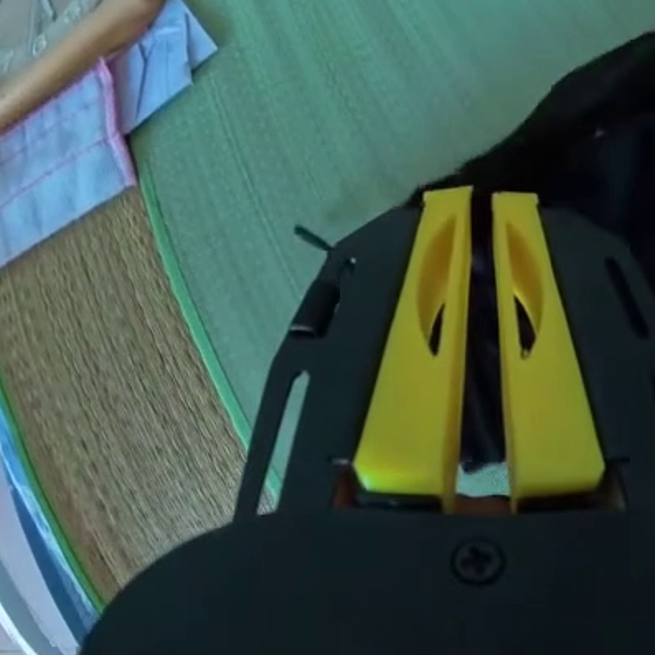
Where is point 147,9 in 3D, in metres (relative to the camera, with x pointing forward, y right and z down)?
(0.409, -0.214, -0.309)

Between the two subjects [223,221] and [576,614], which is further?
[223,221]

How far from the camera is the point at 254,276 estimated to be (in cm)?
41.7

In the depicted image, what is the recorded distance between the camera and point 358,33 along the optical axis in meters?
0.394

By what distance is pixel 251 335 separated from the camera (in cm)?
41.7

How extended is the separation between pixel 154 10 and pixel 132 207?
8.50 inches

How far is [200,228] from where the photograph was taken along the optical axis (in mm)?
431

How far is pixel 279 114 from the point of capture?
41.3 cm

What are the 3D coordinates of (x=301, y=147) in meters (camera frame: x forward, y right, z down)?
(0.408, -0.029, -0.160)

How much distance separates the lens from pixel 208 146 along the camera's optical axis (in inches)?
16.95

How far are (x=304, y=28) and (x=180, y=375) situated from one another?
0.352 meters

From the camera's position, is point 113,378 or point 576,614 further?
point 113,378

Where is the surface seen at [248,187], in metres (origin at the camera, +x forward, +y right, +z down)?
(0.420, -0.076, -0.124)

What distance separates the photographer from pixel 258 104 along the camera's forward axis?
0.419 m

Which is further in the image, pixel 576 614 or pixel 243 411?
pixel 243 411

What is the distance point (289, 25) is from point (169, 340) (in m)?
0.327

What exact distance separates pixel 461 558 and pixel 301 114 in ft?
1.378

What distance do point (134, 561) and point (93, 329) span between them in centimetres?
23.5

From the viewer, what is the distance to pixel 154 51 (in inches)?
17.47

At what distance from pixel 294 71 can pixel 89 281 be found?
0.294m

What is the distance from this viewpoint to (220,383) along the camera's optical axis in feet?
1.396
